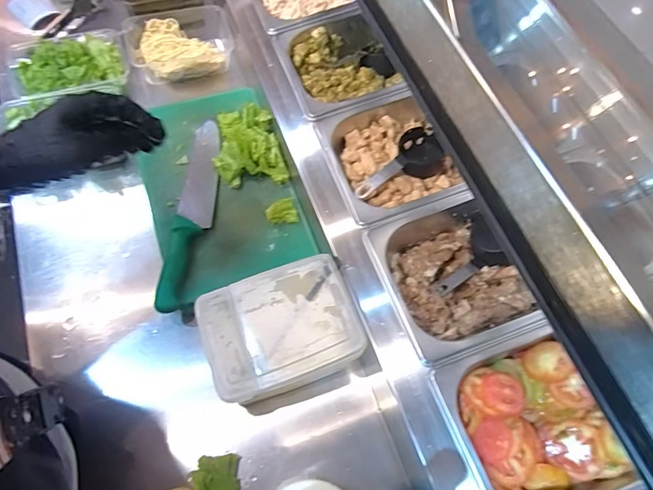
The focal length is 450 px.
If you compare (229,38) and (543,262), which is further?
(229,38)

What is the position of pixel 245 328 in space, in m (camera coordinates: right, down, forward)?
(-0.087, 0.089, 0.478)

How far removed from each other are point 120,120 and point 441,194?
0.362 metres

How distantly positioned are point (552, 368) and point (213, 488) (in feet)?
1.274

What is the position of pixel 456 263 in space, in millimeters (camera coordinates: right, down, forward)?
(172, 25, 595)

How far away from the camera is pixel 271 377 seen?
45.8cm

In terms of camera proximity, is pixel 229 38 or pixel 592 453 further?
pixel 229 38

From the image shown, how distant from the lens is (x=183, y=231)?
23.14 inches

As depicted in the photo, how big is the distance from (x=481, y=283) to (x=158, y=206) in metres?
0.445

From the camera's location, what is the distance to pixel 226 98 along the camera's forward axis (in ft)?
2.341

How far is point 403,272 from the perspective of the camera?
57.9 centimetres

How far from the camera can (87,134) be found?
39.0 cm

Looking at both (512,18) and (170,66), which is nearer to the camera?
(170,66)

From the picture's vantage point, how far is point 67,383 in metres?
0.535

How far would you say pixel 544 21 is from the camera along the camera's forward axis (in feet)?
5.729

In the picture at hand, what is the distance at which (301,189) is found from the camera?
0.651 m

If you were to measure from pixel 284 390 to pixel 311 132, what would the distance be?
13.35 inches

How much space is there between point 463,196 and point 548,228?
0.991ft

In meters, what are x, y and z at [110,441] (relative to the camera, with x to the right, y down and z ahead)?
(-0.251, 0.228, 0.514)

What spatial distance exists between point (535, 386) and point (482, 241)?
0.607 feet

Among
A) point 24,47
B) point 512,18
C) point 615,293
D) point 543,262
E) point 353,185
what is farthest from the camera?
point 512,18

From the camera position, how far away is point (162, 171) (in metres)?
0.651

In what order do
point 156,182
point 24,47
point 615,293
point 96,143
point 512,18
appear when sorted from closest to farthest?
point 615,293 < point 96,143 < point 156,182 < point 24,47 < point 512,18
